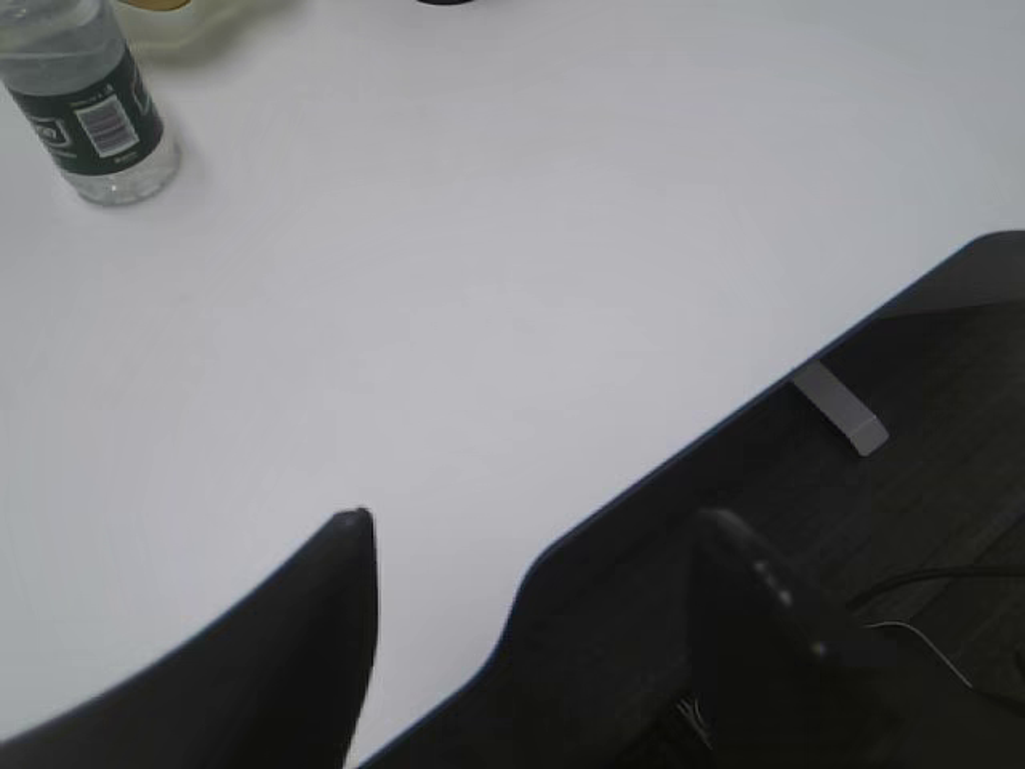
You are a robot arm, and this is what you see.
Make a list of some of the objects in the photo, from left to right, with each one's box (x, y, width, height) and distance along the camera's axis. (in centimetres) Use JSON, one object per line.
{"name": "clear plastic water bottle", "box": [0, 0, 179, 205], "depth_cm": 34.5}
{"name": "black object", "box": [846, 566, 179, 46], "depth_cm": 103.9}

